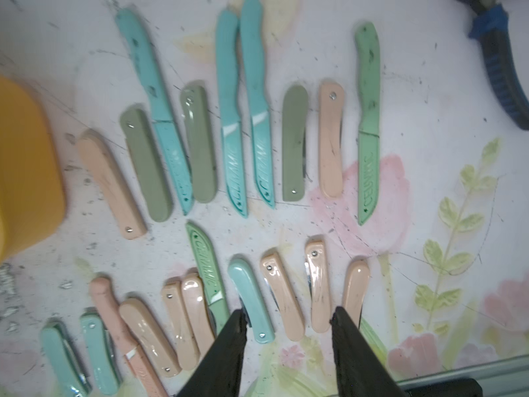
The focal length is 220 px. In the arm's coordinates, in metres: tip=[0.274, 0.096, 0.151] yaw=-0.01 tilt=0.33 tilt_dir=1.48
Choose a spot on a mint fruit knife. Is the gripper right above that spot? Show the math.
Mint fruit knife: at (367, 43)
Where the gripper would land: (284, 227)
Offset right in the picture ≈ 0.071 m
Offset up in the picture ≈ 0.158 m
Picture right, in the arm's axes = (cos(yaw), sin(yaw)) = (cos(-0.01), sin(-0.01)) = (1.000, -0.010)
Picture up, in the arm's axes = (-sin(yaw), cos(yaw)) = (0.010, 1.000)
Move = offset right × picture right + offset up × picture up = 0.071 × (1.000, -0.010) + 0.158 × (0.010, 1.000) = (0.073, 0.157) m
Goal = tip + move = (0.274, 0.096) + (0.073, 0.157) = (0.347, 0.253) m
Length of the move = √(0.073² + 0.157²) = 0.173 m
Lined up (within 0.02 m)? 0.173 ≥ 0.02, so no
